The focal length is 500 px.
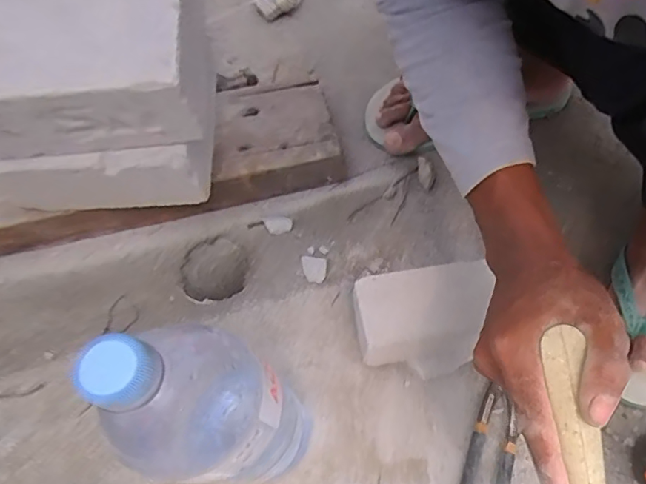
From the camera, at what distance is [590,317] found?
0.27 m

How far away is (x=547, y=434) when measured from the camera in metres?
0.25

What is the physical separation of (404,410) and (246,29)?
55.6cm

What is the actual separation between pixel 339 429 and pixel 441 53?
14.34 inches

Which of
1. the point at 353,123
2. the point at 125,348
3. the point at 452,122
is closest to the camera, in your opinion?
the point at 125,348

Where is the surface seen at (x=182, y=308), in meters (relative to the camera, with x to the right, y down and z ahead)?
(-0.150, 0.078, 0.579)

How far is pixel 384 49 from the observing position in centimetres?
70.6

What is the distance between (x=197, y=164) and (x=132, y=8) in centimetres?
13.6

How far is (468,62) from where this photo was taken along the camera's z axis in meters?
0.36

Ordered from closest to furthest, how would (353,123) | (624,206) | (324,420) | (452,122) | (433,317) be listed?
1. (452,122)
2. (433,317)
3. (324,420)
4. (624,206)
5. (353,123)

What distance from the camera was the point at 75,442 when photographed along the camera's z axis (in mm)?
535

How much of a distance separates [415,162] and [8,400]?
1.708 feet

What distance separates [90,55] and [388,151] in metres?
0.32

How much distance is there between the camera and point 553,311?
27.1 centimetres

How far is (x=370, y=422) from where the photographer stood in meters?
0.51

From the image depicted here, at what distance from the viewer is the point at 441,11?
362 millimetres

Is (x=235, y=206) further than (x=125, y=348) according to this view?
Yes

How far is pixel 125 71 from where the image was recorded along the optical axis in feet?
1.49

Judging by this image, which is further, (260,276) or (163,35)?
(260,276)

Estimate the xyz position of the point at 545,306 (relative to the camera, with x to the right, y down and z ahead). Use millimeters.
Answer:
(131, 38, 274)

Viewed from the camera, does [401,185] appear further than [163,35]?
Yes

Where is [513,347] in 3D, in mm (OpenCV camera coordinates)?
(110, 60, 268)

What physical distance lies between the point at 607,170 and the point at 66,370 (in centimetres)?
67.3
